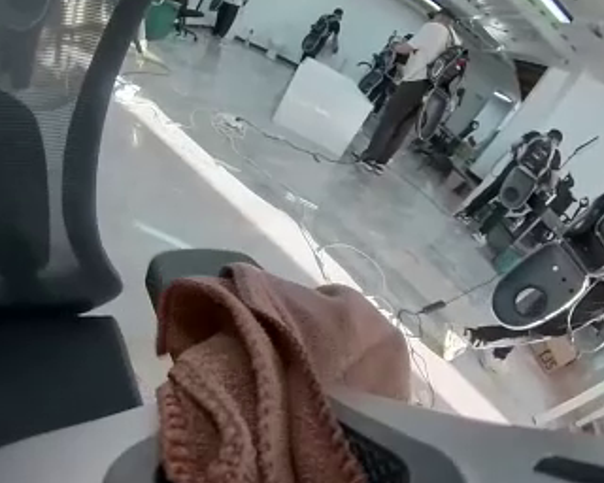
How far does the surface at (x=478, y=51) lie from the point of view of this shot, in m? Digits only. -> 4.146
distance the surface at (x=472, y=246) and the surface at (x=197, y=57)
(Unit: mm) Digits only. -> 3949
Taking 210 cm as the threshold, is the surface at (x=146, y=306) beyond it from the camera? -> No
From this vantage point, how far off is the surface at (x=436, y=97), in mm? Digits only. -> 2504
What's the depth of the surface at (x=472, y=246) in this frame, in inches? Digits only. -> 117.1
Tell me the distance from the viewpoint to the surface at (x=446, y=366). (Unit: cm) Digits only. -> 135.4
